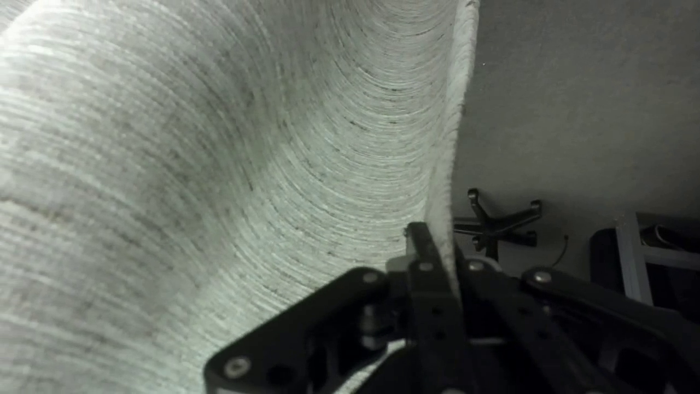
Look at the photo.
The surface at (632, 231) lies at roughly 85.2 inches from the camera.
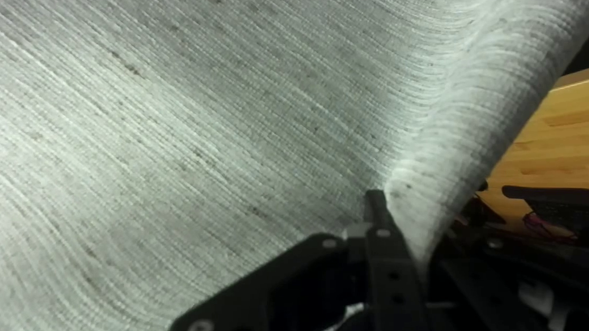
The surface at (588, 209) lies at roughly 51.3 inches from the camera.
